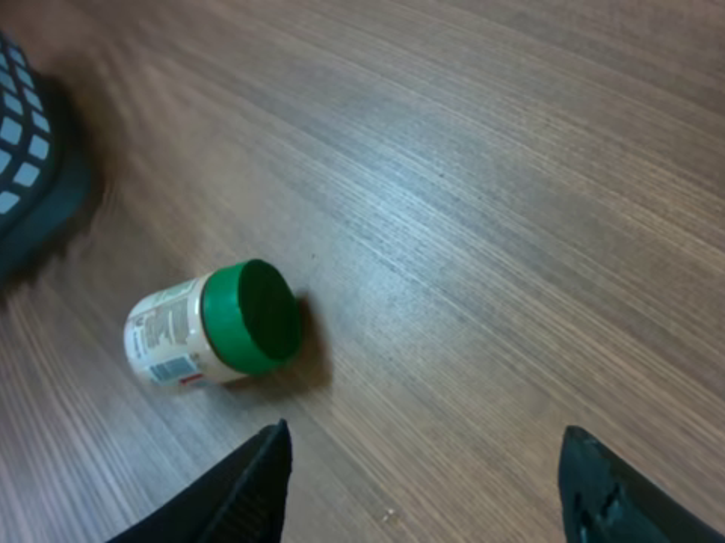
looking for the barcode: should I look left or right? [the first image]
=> left
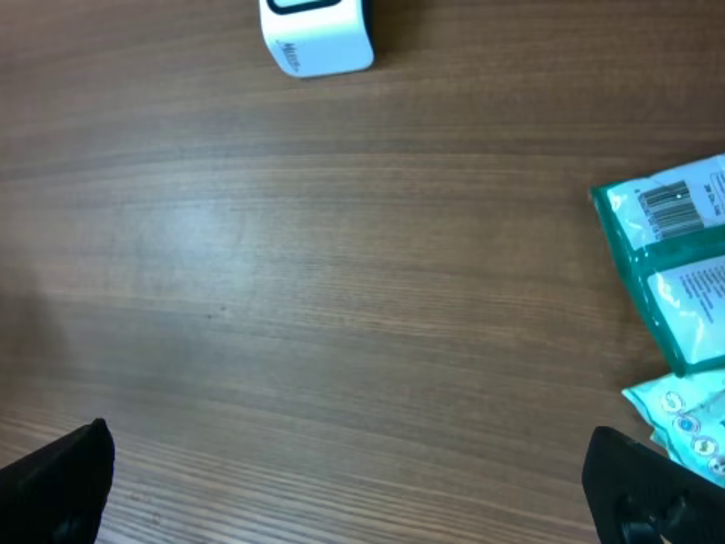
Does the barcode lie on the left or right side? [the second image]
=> right
